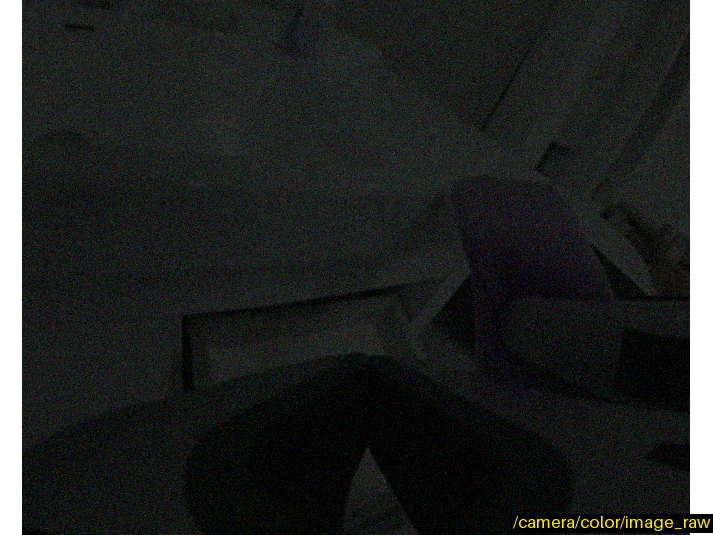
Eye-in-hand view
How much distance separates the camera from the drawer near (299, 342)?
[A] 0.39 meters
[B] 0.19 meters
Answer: A
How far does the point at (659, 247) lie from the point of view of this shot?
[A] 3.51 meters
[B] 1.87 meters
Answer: B
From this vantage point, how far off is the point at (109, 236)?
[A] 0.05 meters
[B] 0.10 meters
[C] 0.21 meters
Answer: B
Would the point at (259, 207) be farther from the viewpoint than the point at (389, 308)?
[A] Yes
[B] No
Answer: B
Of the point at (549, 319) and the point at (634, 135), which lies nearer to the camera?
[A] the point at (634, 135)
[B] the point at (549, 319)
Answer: B
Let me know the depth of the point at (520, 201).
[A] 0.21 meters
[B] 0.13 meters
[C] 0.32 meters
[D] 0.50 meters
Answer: B
